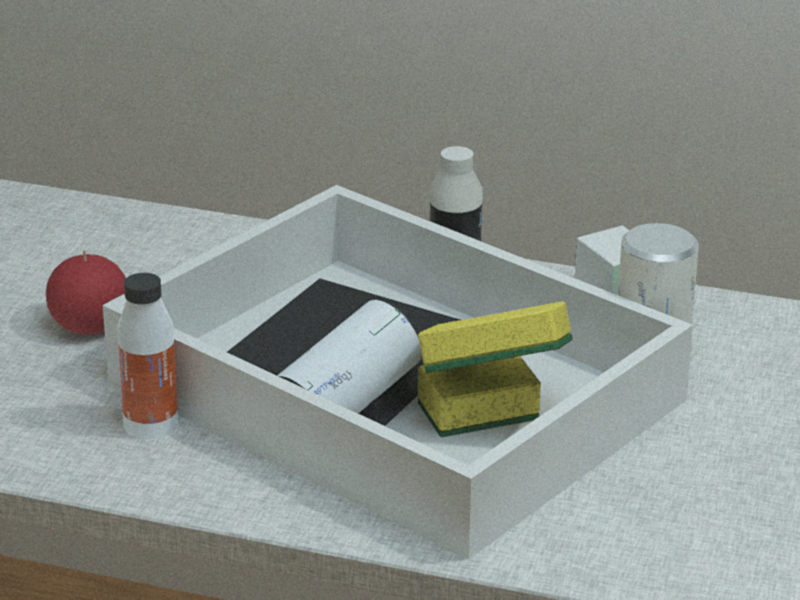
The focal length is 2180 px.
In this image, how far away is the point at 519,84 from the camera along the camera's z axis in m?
2.372

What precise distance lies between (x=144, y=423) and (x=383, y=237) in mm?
334

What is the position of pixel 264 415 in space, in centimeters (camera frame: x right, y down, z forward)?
(-11.0, 9.4, 177.0)

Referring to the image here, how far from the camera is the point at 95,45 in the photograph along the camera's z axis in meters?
2.510

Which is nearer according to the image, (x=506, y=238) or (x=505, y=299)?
(x=505, y=299)

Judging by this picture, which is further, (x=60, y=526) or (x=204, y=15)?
(x=204, y=15)

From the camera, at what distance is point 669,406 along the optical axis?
72.87 inches

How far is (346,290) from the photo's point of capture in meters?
1.965

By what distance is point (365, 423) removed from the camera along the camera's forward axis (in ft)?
5.577

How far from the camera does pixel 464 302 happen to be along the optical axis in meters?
1.987

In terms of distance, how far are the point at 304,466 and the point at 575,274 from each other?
395 mm

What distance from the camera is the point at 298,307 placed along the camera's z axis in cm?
193.8

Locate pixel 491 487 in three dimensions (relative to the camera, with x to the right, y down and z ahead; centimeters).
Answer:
(7.0, 14.3, 166.3)

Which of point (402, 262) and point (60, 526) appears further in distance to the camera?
point (402, 262)

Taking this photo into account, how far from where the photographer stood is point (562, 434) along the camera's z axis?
67.79 inches

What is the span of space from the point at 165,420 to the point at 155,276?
0.411ft

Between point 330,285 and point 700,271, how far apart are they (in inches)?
23.36

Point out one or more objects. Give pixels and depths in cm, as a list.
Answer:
- sponge (495, 337): 175.9 cm
- can (359, 357): 178.0 cm
